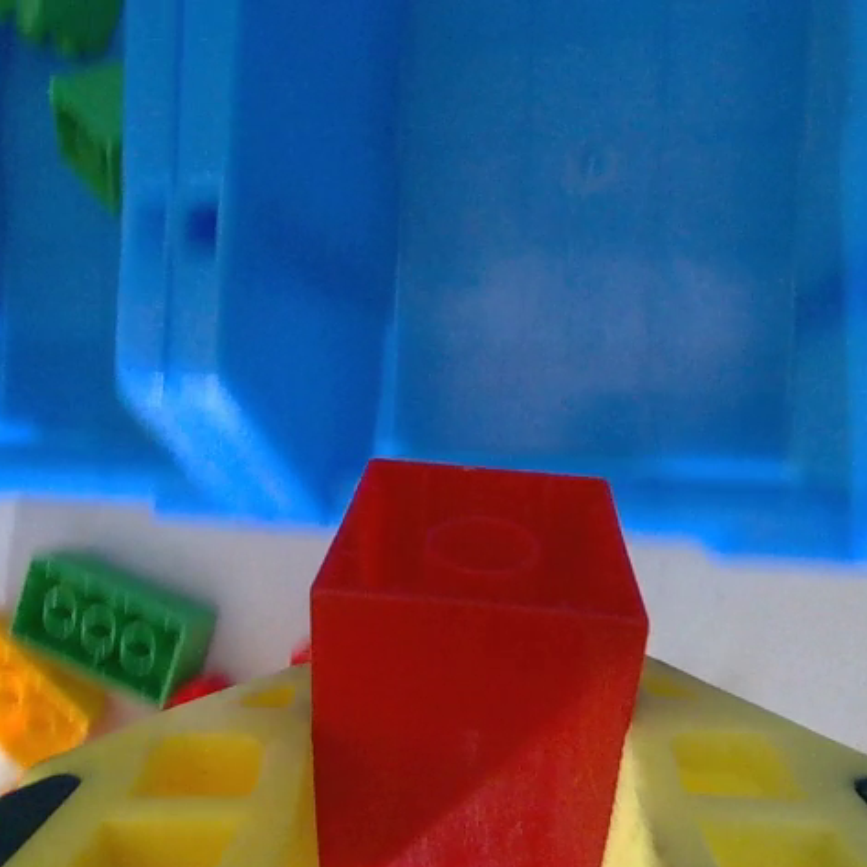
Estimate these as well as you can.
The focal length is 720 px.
For a two-finger grasp, how wide is the green studded plastic brick at (120, 627)? Roughly 3 cm
Camera-to-green studded plastic brick at (120, 627) range? Roughly 24 cm
Give the depth of the red lego at (479, 622) relative to the camera. Roughly 6 cm
In the actual world, the green studded plastic brick at (120, 627) is how far from the red lego at (479, 622)? Roughly 22 cm
